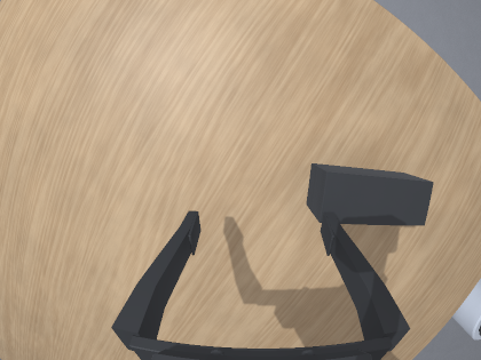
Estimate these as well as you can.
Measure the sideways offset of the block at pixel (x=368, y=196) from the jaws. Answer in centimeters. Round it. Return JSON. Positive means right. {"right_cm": 8}
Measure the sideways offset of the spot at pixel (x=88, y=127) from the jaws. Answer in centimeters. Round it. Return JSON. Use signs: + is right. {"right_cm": -16}
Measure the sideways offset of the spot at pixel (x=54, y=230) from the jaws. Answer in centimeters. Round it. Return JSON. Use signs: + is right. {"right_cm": -23}
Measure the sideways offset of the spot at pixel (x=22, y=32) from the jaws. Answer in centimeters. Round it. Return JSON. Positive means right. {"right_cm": -28}
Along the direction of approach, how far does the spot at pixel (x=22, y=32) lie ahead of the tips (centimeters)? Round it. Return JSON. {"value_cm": 10}
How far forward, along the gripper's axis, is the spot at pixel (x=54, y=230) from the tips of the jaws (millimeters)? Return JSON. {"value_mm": 31}
